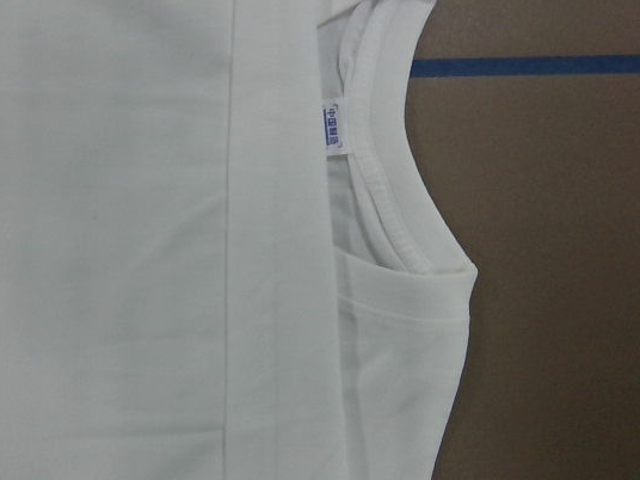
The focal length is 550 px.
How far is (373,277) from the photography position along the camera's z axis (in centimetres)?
26.0

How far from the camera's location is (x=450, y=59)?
28.1 cm

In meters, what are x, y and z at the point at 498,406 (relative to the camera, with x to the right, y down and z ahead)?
(0.082, 0.076, 0.256)

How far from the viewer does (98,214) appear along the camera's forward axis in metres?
0.262

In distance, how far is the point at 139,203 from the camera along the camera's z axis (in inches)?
10.37

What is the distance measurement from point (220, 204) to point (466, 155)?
0.405 ft

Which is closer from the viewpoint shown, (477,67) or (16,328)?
(16,328)

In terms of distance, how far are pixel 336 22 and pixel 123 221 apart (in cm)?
14.7

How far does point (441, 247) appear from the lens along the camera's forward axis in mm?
264

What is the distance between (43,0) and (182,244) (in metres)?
0.150

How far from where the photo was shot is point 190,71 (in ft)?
0.906

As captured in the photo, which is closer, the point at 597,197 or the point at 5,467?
the point at 5,467

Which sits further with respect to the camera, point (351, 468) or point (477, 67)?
point (477, 67)

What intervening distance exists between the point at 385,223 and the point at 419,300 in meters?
0.040

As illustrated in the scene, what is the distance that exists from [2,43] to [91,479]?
215 mm

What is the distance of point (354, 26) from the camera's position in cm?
28.2

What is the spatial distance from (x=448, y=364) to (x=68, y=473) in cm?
17.5

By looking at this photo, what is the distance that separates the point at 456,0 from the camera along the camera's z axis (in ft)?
0.936

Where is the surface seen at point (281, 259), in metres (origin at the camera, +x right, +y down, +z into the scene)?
(-0.018, 0.009, 0.261)

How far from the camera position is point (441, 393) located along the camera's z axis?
254 millimetres

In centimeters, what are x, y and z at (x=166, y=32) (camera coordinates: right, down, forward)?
(-7.9, -10.6, 28.0)
